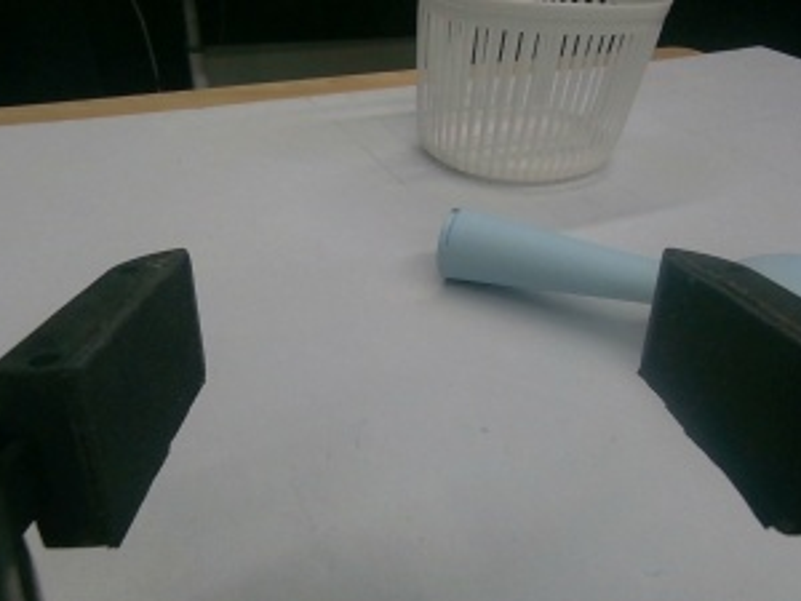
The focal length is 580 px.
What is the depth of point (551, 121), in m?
0.307
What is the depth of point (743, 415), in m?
0.083
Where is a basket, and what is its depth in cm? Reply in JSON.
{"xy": [529, 62], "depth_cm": 28.6}
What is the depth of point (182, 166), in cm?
32.5
